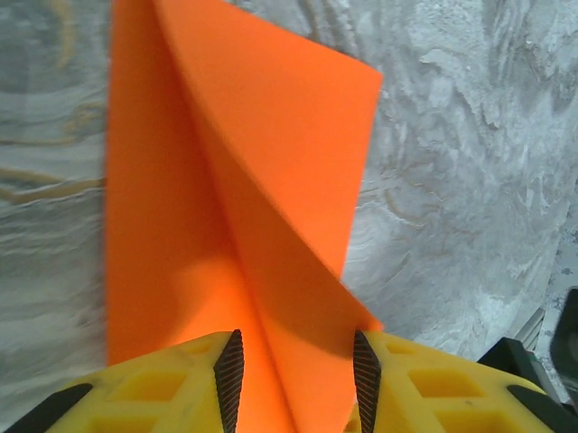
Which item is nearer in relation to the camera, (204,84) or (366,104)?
(204,84)

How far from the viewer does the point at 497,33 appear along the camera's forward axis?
20.4cm

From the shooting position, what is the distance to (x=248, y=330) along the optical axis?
122 millimetres

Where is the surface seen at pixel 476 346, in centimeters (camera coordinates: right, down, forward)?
(17.9, 12.7, 34.4)

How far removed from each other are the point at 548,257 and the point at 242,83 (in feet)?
1.822

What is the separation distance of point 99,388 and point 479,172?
24.5 cm

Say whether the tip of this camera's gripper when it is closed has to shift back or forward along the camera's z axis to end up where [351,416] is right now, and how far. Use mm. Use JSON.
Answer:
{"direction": "forward", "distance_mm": 41}

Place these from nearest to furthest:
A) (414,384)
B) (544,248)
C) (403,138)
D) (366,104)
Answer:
(414,384)
(366,104)
(403,138)
(544,248)

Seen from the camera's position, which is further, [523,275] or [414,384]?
[523,275]

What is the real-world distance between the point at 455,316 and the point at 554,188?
0.247 metres

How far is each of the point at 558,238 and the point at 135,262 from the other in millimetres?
608

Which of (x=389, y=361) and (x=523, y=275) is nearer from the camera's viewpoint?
(x=389, y=361)

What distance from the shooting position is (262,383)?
0.431 feet

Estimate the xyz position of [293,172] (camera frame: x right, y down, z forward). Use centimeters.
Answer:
(0.0, -1.5, 12.0)

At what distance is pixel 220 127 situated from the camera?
0.098 meters

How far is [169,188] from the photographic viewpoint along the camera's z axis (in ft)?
0.302

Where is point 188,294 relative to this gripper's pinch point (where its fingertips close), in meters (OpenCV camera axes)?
(-0.032, -0.012, 0.011)

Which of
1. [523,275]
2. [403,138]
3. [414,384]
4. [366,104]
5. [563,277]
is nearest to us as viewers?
[414,384]

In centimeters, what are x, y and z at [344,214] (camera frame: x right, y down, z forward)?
(2.1, -0.1, 14.5)

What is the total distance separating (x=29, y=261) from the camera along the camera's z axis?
7.5cm

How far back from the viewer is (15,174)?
0.228 feet

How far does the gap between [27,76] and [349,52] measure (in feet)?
0.317

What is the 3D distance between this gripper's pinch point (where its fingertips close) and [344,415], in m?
0.058

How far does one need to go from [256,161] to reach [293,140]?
0.052ft

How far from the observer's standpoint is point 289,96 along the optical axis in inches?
4.37

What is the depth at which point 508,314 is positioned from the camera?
408 mm

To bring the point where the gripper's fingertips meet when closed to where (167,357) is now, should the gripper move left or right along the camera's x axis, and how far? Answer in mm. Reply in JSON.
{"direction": "left", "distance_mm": 27}
